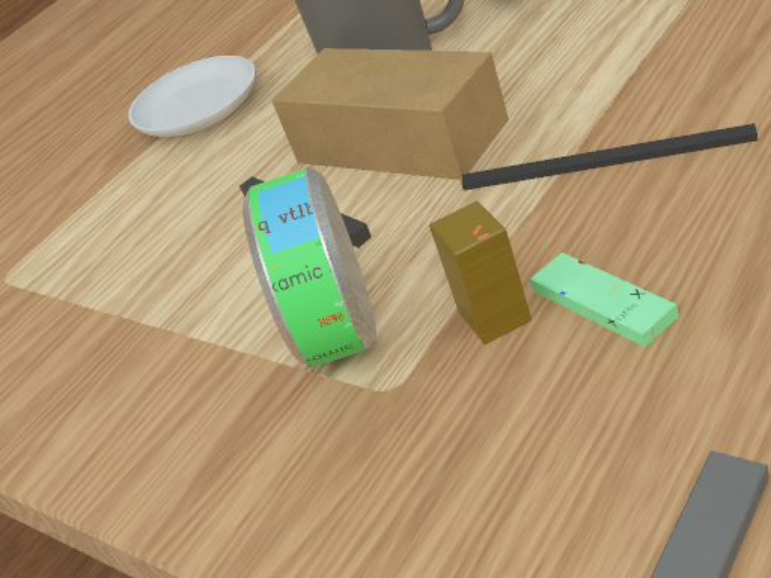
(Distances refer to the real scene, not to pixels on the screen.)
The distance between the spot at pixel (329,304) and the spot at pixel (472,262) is 6 cm.
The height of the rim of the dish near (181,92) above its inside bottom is 1 cm.
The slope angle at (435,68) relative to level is 0 deg.
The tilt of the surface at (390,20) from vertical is 2 deg.
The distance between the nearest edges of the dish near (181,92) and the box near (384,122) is 8 cm.
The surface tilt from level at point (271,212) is 15 deg.
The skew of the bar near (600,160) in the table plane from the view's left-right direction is 7 deg.
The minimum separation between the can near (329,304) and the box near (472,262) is 4 cm.
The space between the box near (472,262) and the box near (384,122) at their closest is 10 cm.
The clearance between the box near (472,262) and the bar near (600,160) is 8 cm.
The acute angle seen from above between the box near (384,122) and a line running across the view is 32 deg.
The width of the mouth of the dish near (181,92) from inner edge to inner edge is 9 cm.
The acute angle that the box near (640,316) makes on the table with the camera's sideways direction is 51 deg.
